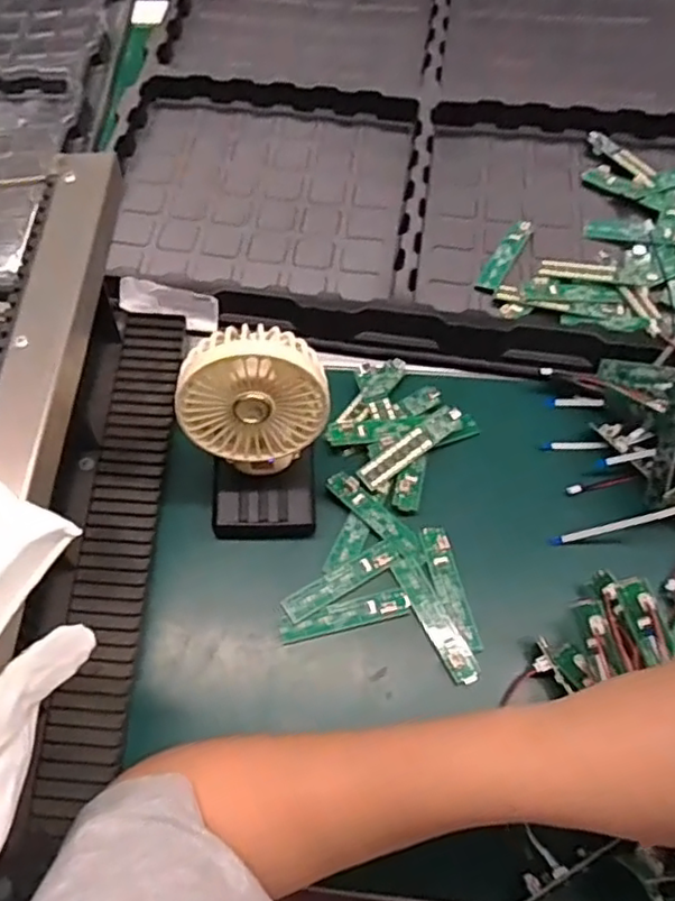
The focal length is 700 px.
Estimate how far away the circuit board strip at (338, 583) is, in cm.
45.8
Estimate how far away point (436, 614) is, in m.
0.440
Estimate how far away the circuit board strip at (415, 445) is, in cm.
48.9
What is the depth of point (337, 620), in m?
0.447
